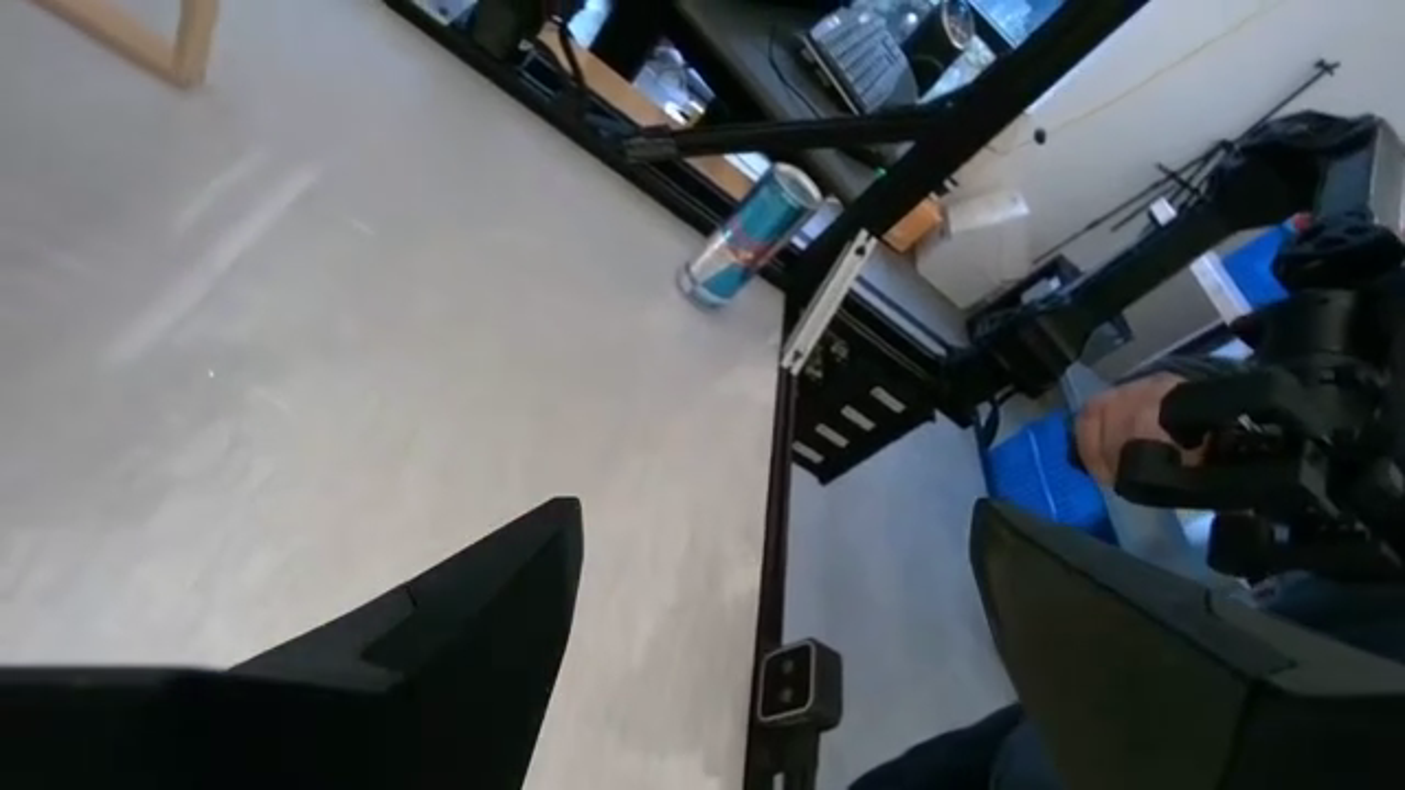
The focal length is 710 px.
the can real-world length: 5.4 inches
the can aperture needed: 1.9 inches
